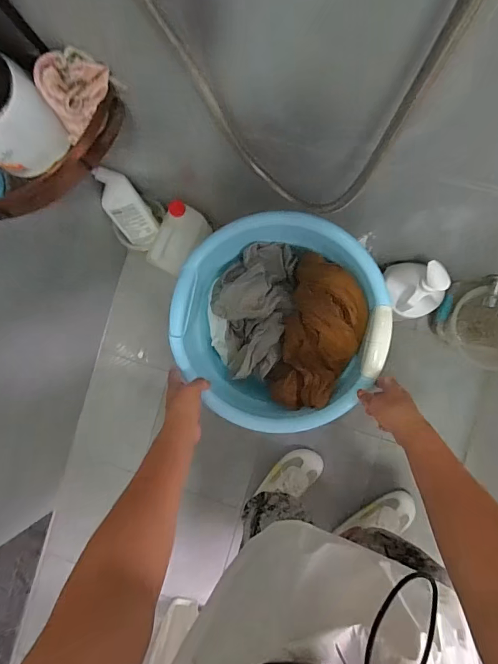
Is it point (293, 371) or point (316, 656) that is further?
point (293, 371)

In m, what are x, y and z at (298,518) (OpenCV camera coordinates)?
(0.082, 0.309, 0.659)

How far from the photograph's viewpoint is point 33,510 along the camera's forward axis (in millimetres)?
1041

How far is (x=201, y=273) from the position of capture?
669 mm

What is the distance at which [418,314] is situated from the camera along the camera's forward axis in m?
0.890

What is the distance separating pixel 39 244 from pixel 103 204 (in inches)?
8.15

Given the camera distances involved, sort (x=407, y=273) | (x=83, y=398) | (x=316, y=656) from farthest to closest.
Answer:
(x=83, y=398) → (x=407, y=273) → (x=316, y=656)

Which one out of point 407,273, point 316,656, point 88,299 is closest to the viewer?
point 316,656

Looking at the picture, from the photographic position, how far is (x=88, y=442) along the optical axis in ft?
3.809

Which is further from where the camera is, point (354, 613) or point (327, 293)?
point (327, 293)

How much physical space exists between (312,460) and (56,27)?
3.354 feet

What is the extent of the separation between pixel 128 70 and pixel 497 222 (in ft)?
2.612

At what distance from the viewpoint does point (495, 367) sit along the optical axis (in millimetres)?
905

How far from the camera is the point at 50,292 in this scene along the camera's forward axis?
851 millimetres

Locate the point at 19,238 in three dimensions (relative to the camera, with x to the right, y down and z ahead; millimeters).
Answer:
(-423, -173, 731)

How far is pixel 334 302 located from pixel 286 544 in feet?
1.250

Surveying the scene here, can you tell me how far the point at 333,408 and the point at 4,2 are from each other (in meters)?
0.652

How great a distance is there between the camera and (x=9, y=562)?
1.137m

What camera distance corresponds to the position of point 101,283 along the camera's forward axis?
102.4cm

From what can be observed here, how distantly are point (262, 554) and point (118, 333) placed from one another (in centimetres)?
74.4

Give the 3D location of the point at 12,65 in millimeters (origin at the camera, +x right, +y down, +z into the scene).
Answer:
(-264, -298, 443)

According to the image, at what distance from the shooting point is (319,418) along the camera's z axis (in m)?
0.637

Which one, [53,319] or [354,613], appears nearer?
[354,613]
